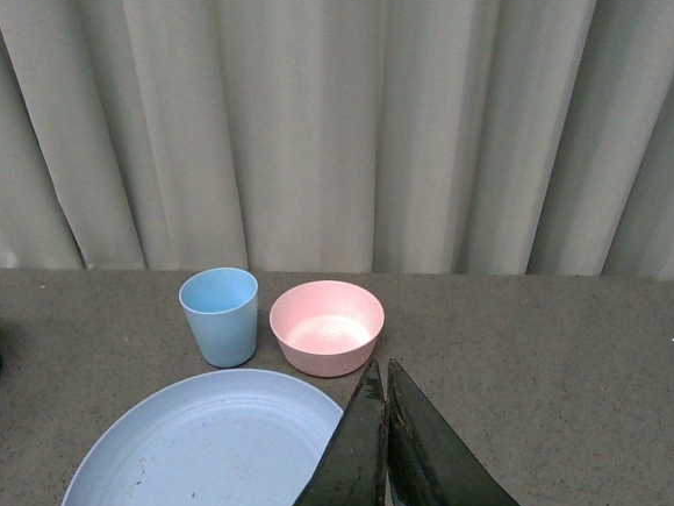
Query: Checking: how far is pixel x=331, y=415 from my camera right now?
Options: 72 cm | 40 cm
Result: 40 cm
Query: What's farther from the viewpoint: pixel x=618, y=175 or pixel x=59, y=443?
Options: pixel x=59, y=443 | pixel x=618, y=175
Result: pixel x=618, y=175
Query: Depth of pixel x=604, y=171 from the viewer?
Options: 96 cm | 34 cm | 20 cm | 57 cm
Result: 57 cm
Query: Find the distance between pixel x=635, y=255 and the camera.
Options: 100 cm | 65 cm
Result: 65 cm
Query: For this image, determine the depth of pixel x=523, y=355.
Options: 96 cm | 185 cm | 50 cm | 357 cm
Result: 50 cm
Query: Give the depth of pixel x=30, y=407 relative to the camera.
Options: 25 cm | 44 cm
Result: 44 cm
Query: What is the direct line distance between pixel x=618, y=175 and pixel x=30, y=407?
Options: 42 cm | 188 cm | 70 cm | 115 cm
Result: 70 cm
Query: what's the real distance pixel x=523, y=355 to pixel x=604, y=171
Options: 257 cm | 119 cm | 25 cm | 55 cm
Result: 25 cm
